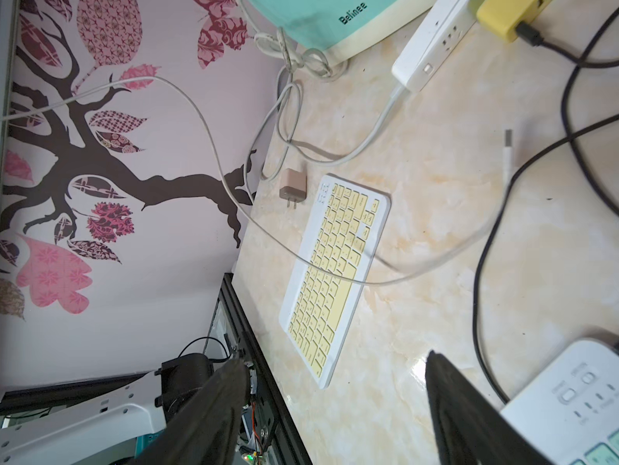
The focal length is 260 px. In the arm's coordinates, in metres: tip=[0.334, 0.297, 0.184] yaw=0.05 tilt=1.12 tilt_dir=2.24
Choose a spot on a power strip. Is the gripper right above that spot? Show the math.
Power strip: at (448, 21)
Spot straight below the gripper: (505, 352)
Error right in the image: about 0.024 m (measured in the arm's xy plane; from this camera angle, the point appears left of the landing spot)
Error up in the image: about 0.258 m
Image right, in the arm's axes = (cos(yaw), sin(yaw)) = (cos(0.05), sin(0.05)) = (0.999, 0.050)
Image up, in the arm's axes = (-sin(yaw), cos(yaw)) = (-0.050, 0.999)
Move = error right * image right + error up * image up = 0.024 * (0.999, 0.050) + 0.258 * (-0.050, 0.999) = (0.011, 0.259) m
Target = tip + move = (0.334, 0.297) + (0.011, 0.259) = (0.345, 0.556) m
Distance to move = sqrt(0.011^2 + 0.259^2) = 0.259 m
Lined up (within 0.02 m)? 0.259 >= 0.02, so no
